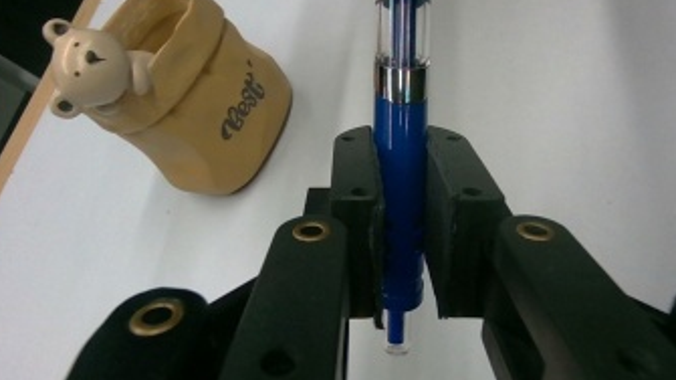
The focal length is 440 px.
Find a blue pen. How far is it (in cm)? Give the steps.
Location: (402, 59)
Edge pixels: (378, 148), (424, 148)
Size in the image = 424 - 378 = 46 px
Physical size: about 1.1 cm
Depth = focal length * physical size / size in the image = 440 * 1.1 / 46 = 10.5 cm
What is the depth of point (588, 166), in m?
0.157
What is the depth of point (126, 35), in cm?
21.9
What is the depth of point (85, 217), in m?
0.291
